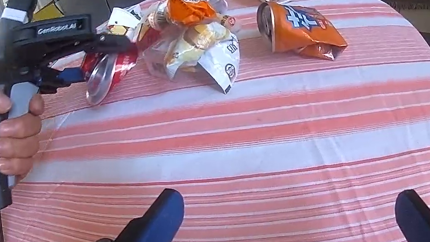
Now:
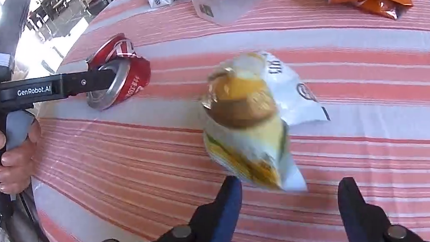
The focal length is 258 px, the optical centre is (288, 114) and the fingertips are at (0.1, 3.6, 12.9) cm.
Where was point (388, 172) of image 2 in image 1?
[352, 189]
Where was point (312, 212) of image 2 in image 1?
[295, 234]
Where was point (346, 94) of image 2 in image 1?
[300, 132]
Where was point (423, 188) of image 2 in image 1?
[384, 196]
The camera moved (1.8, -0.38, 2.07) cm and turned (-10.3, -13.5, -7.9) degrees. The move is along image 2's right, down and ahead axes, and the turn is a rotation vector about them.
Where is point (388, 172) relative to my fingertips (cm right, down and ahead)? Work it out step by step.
Same point in image 1: (352, 189)
Lens distortion: too large to triangulate
Estimated depth: about 13.9 cm
Right of the camera: about 5.8 cm
Down from the camera: about 3.4 cm
From the fingertips = (right, down, depth) - fingertips = (5.8, 3.4, 13.9) - (0.1, 3.6, 12.9) = (5.7, -0.2, 1.0) cm
Between the fingers? no
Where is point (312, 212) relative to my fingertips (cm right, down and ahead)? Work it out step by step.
Same point in image 1: (295, 234)
Lens distortion: too large to triangulate
Estimated depth: about 13.4 cm
Right of the camera: about 1.3 cm
Down from the camera: about 5.4 cm
From the fingertips = (right, down, depth) - fingertips = (1.3, 5.4, 13.4) - (0.1, 3.6, 12.9) = (1.2, 1.8, 0.5) cm
Between the fingers? maybe
